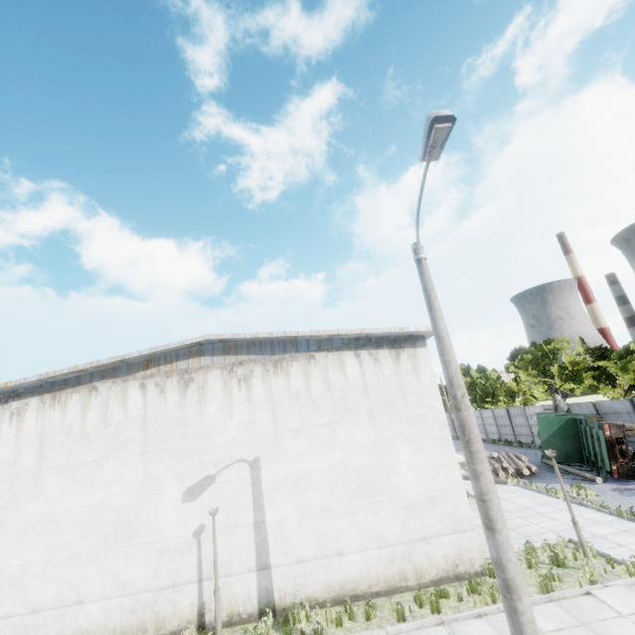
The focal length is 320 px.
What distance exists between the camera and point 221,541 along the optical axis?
10.2 m

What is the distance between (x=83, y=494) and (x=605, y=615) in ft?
49.1

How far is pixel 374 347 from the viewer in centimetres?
1229

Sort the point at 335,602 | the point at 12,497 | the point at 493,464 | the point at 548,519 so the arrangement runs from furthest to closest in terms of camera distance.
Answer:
the point at 493,464 → the point at 548,519 → the point at 12,497 → the point at 335,602

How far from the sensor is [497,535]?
552 centimetres

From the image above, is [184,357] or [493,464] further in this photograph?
[493,464]

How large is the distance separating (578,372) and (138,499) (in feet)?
116

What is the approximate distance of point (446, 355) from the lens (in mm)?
6573

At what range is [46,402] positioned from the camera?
1140 cm

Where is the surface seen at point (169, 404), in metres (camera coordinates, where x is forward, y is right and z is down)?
(11.46, -5.34, 3.20)

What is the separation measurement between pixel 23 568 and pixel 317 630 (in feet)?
30.3

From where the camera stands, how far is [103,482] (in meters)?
10.6

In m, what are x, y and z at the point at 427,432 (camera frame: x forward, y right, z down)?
(11.34, 3.95, 4.16)

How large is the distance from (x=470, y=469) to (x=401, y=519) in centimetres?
589

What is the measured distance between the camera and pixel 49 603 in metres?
9.57

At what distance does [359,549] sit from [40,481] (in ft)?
35.4

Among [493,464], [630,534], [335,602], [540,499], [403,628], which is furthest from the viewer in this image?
[493,464]

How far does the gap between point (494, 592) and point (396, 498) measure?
3.31 metres

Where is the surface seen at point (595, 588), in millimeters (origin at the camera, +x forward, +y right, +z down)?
(8439, 7434, 7276)

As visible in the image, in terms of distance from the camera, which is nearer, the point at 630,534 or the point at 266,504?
the point at 266,504

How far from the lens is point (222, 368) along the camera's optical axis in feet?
39.1

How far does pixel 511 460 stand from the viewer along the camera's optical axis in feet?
74.0

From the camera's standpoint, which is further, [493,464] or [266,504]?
[493,464]
